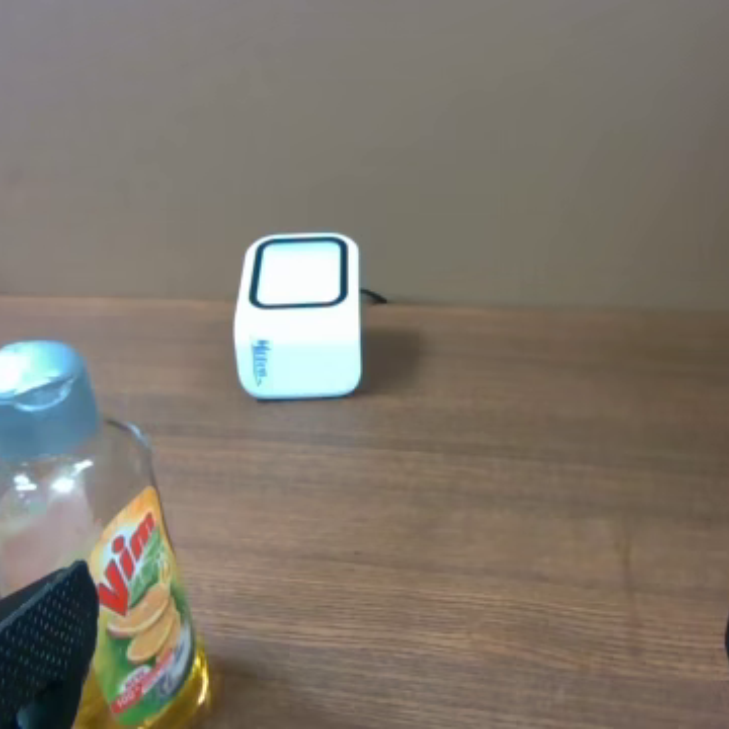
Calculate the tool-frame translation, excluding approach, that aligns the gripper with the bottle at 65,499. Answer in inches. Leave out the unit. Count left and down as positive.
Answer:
(4.1, 1.9)
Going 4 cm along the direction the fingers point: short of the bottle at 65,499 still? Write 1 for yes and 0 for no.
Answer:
1
